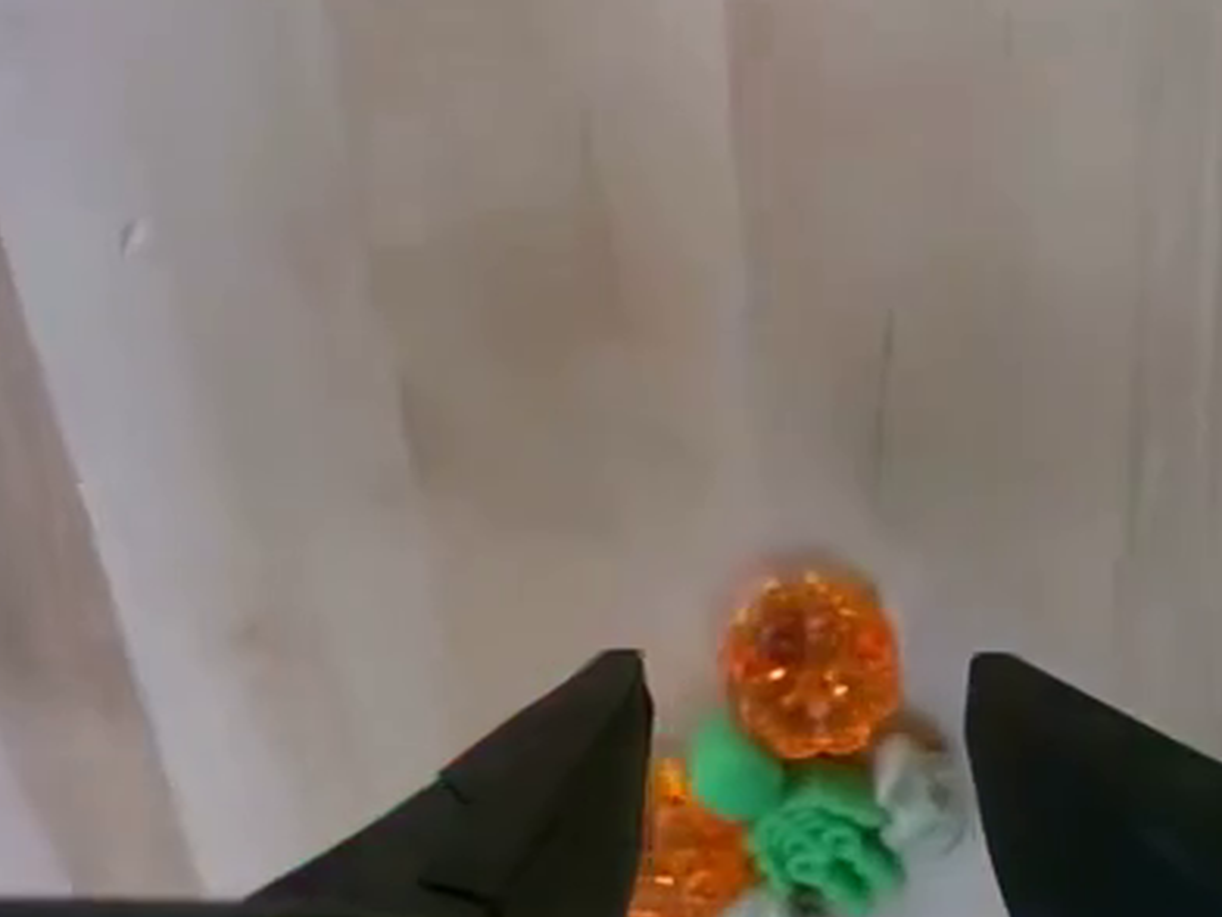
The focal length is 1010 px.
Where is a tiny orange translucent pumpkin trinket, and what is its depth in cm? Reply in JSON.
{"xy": [808, 640], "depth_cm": 13.4}
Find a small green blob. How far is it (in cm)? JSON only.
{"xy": [734, 771], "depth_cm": 13.8}
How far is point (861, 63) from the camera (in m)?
0.113
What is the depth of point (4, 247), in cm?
12.0
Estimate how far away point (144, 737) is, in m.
0.143
